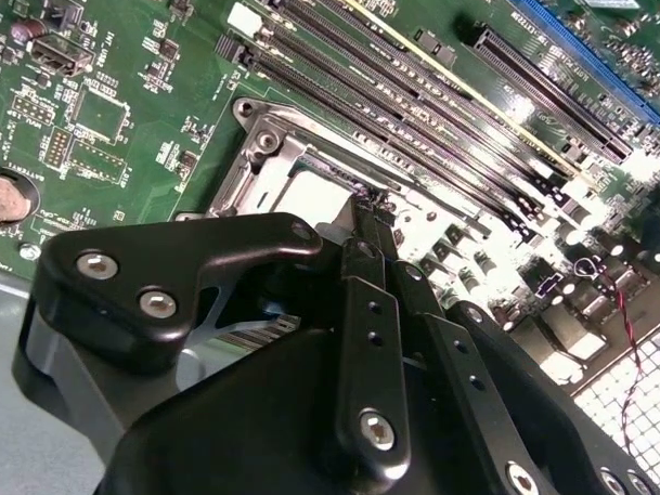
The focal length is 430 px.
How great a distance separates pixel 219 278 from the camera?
92 mm

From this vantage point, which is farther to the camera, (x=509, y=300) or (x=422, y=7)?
(x=509, y=300)

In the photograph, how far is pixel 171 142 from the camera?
168 mm

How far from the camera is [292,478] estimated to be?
59 millimetres

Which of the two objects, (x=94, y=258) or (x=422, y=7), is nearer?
(x=94, y=258)

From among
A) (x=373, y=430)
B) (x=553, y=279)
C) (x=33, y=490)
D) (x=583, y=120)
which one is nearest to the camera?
(x=373, y=430)

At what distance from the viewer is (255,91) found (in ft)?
0.53

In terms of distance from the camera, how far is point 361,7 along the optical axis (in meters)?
0.15

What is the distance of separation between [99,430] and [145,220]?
13.3 cm

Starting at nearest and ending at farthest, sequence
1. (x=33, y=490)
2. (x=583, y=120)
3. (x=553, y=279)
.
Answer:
(x=33, y=490) < (x=583, y=120) < (x=553, y=279)

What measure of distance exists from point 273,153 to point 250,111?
0.02 meters

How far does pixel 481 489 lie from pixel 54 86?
178 mm

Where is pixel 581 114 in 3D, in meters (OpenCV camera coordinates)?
(0.100, -0.053, 0.169)

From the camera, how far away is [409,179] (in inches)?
7.33

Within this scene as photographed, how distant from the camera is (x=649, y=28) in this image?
0.11 m

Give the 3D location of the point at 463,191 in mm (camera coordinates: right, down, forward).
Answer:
(59, -25, 190)

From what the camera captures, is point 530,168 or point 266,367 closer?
point 266,367

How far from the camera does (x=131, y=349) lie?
0.222 ft

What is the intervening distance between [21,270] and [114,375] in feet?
0.53

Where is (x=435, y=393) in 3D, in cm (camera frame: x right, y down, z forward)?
(2.0, 2.8, 8.3)

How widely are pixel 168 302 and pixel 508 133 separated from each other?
157 millimetres

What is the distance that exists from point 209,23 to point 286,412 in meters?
0.14

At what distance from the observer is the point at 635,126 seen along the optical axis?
0.18 m
